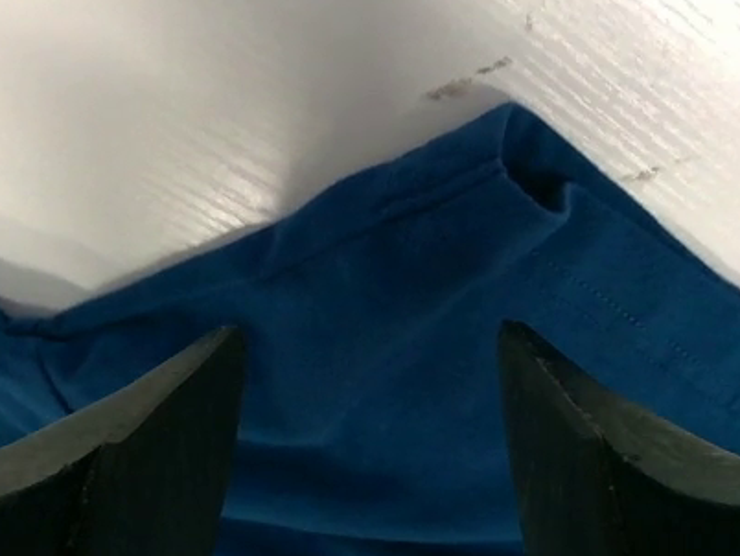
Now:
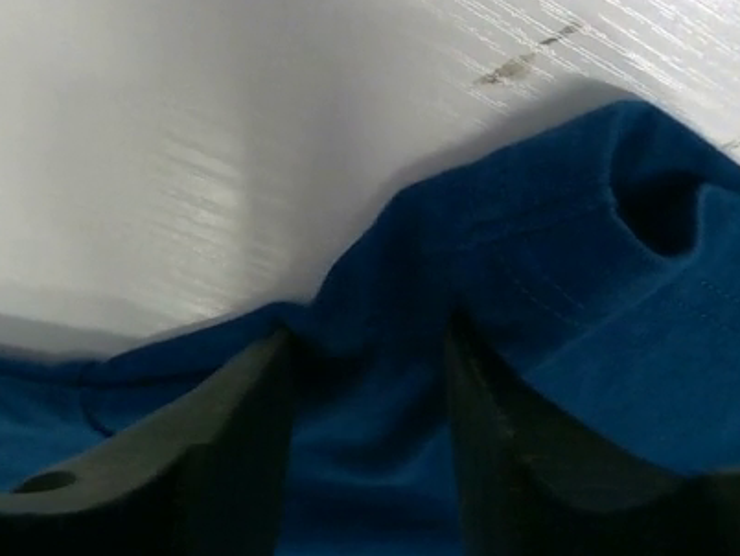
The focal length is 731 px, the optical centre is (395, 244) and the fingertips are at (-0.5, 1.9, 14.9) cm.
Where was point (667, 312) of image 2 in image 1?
[552, 308]
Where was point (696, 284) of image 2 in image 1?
[578, 285]
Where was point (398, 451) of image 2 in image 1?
[316, 412]
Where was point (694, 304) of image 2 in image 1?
[576, 304]
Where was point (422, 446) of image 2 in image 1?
[339, 408]
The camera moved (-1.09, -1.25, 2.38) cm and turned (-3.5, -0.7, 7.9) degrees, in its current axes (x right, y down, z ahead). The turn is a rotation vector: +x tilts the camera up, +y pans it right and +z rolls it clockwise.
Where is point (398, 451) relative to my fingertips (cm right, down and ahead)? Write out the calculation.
In image 1: (316, 412)
Lens distortion: small
Corrected for the turn = (316, 412) rotated by (3.5, 0.7, -7.9) degrees = (346, 374)
Parallax in y = 374 - 451 = -77 px
Pixels from centre = 374 - 244 = 130 px
Depth = (focal length × move down - pixels from centre × move ahead) / parallax = (731 × (-1.25) - 130 × 2.38) / (-77) = (-913.75 - 309.4) / (-77) = -1223.15 / (-77) = 15.9 cm
Right of the camera = (x - centre x) × depth / focal length = (398 - 395) × 15.9 / 731 = 0.1 cm
Down from the camera = (y - centre y) × depth / focal length = (451 - 244) × 15.9 / 731 = 4.5 cm
Offset = (right, down, depth) - fingertips = (0.1, 4.5, 15.9) - (-0.5, 1.9, 14.9) = (0.6, 2.6, 1.0) cm
Would the fingertips close on that exact spot? no
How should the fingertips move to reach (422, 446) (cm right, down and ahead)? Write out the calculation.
In image 1: (339, 408)
Lens distortion: small
Corrected for the turn = (339, 408) rotated by (3.5, 0.7, -7.9) degrees = (368, 367)
Parallax in y = 367 - 446 = -79 px
Pixels from centre = 367 - 244 = 123 px
Depth = (focal length × move down - pixels from centre × move ahead) / parallax = (731 × (-1.25) - 123 × 2.38) / (-79) = (-913.75 - 292.74) / (-79) = -1206.49 / (-79) = 15.3 cm
Right of the camera = (x - centre x) × depth / focal length = (422 - 395) × 15.3 / 731 = 0.6 cm
Down from the camera = (y - centre y) × depth / focal length = (446 - 244) × 15.3 / 731 = 4.2 cm
Offset = (right, down, depth) - fingertips = (0.6, 4.2, 15.3) - (-0.5, 1.9, 14.9) = (1.1, 2.3, 0.4) cm
Would the fingertips close on that exact spot? maybe
